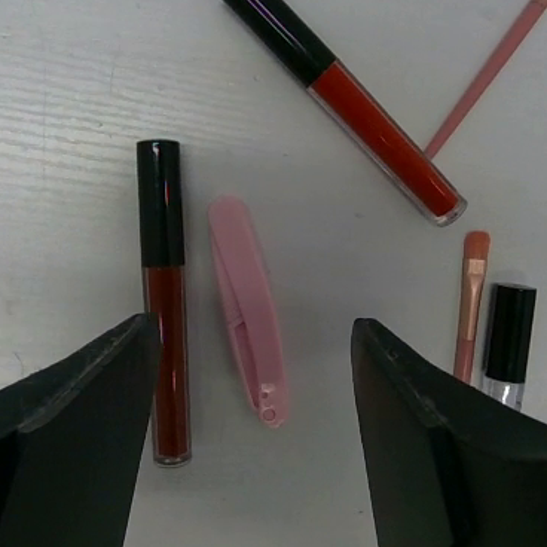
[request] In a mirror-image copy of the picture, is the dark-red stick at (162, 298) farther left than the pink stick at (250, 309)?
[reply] no
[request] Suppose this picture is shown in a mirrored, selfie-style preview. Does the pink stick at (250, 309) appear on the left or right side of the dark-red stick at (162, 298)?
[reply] left
